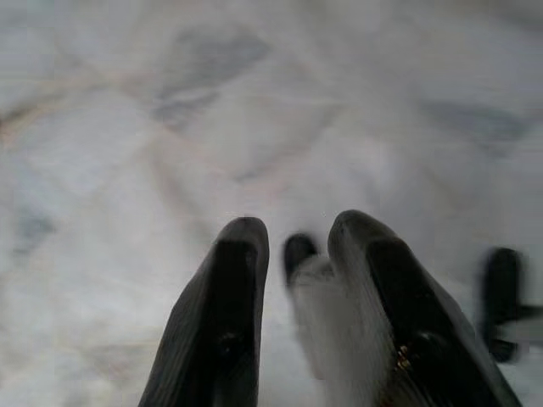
How far off is the spot at column 30, row 309 from whoever took this picture? [inches] Number only.
27.7
Depth reading at the spot at column 93, row 359? [inches] Number only.
26.4
How far away from the viewer does the spot at column 337, row 39 sit? [inches] Number only.
28.3
how far away is the spot at column 392, row 86 from the camera in this shot
[inches] Number only.
28.3
How much distance lies between the spot at column 145, row 19 and the spot at column 392, row 86, point to point? [inches] Number only.
21.5
